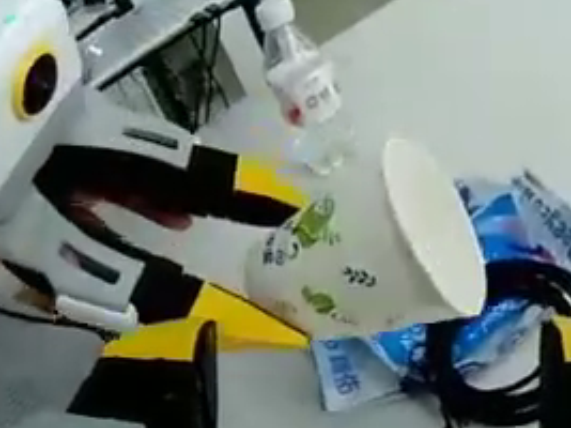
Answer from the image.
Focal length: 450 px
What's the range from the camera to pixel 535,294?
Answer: Roughly 0.255 meters from the viewpoint.
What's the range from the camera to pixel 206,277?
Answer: Roughly 0.419 meters from the viewpoint.
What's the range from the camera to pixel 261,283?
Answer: Roughly 0.183 meters from the viewpoint.
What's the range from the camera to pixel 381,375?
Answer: Roughly 0.273 meters from the viewpoint.
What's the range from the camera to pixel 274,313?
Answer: Roughly 0.181 meters from the viewpoint.
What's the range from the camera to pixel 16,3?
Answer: Roughly 0.125 meters from the viewpoint.
